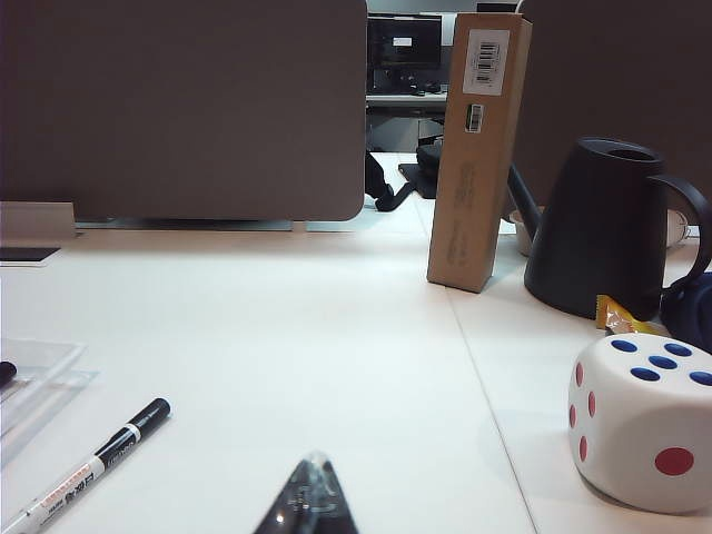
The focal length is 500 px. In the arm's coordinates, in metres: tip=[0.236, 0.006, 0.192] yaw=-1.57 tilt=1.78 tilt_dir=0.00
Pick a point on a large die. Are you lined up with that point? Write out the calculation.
Large die: at (645, 417)
Spot straight below the gripper: below the image
Error right in the image ≈ 0.166 m
Error up in the image ≈ 0.168 m
Image right, in the arm's axes = (cos(yaw), sin(yaw)) = (cos(-1.57), sin(-1.57)) = (0.001, -1.000)
Image up, in the arm's axes = (-sin(yaw), cos(yaw)) = (1.000, 0.001)
Move = error right × image right + error up × image up = 0.166 × (0.001, -1.000) + 0.168 × (1.000, 0.001) = (0.168, -0.166) m
New position = tip + move = (0.236, 0.006) + (0.168, -0.166) = (0.404, -0.160) m
Distance to move = √(0.168² + (-0.166)²) = 0.236 m
Lined up (within 0.02 m)? 0.236 ≥ 0.02, so no
